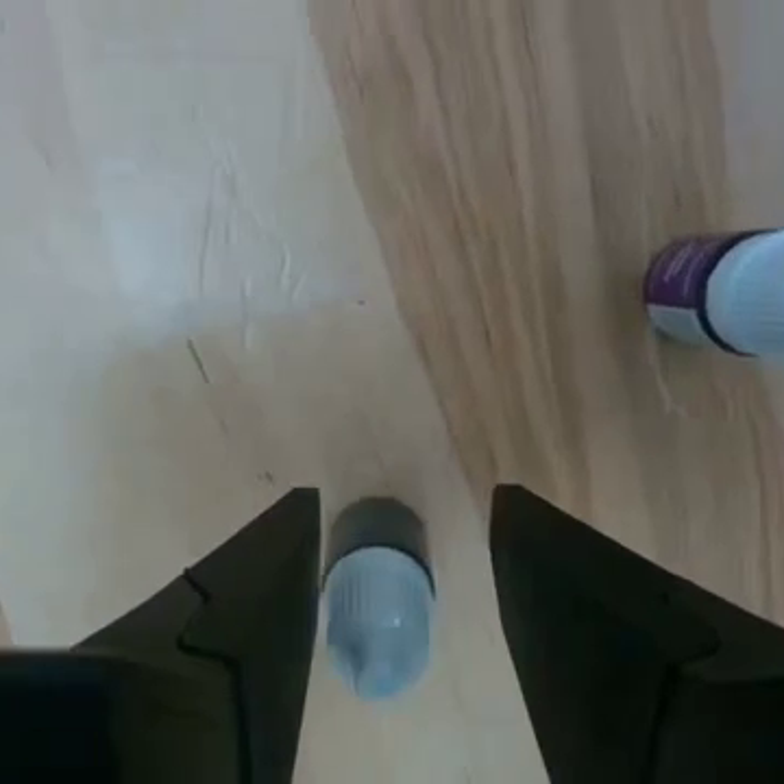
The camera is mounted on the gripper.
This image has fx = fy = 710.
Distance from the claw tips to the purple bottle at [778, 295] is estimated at 2.3in.
